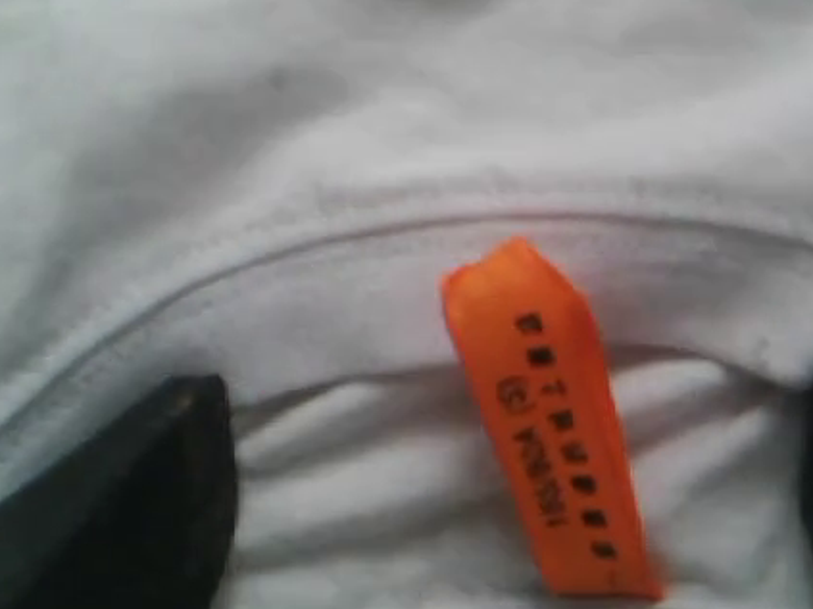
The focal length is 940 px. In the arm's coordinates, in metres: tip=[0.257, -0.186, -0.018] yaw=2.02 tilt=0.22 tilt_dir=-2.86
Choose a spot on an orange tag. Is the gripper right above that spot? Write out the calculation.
Orange tag: at (525, 337)
Spot straight below the gripper: (520, 445)
Gap right in the image ≈ 0.000 m
Gap up in the image ≈ 0.019 m
Image right, in the arm's axes = (cos(yaw), sin(yaw)) = (cos(2.02), sin(2.02)) = (-0.434, 0.901)
Image up, in the arm's axes = (-sin(yaw), cos(yaw)) = (-0.901, -0.434)
Move = gap right · image right + gap up · image up = 0.000 · (-0.434, 0.901) + 0.019 · (-0.901, -0.434) = (-0.017, -0.008) m
Target = tip + move = (0.257, -0.186) + (-0.017, -0.008) = (0.240, -0.194) m
Distance to move = √((-0.017)² + (-0.008)²) = 0.019 m
Lined up (within 0.02 m)? 0.019 < 0.02, so yes
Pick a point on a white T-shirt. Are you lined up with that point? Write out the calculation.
White T-shirt: at (262, 45)
Spot straight below the gripper: (520, 445)
Gap right in the image ≈ -0.029 m
Gap up in the image ≈ 0.050 m
Image right, in the arm's axes = (cos(yaw), sin(yaw)) = (cos(2.02), sin(2.02)) = (-0.434, 0.901)
Image up, in the arm's axes = (-sin(yaw), cos(yaw)) = (-0.901, -0.434)
Move = gap right · image right + gap up · image up = -0.029 · (-0.434, 0.901) + 0.050 · (-0.901, -0.434) = (-0.032, -0.048) m
Target = tip + move = (0.257, -0.186) + (-0.032, -0.048) = (0.225, -0.234) m
Distance to move = √((-0.032)² + (-0.048)²) = 0.058 m
Lined up (within 0.02 m)? 0.058 ≥ 0.02, so no
